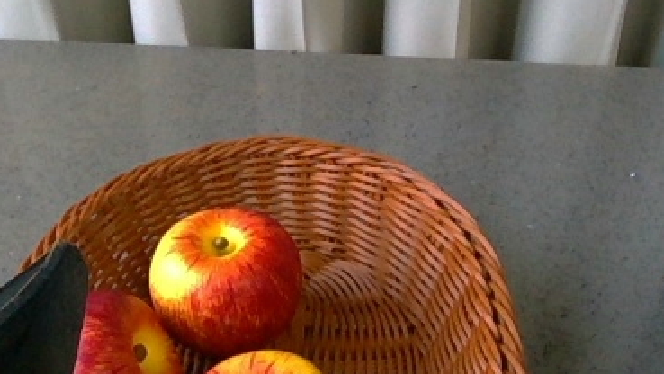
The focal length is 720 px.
tool tip to the wicker basket @ (403, 319) (centimeters): 30.1
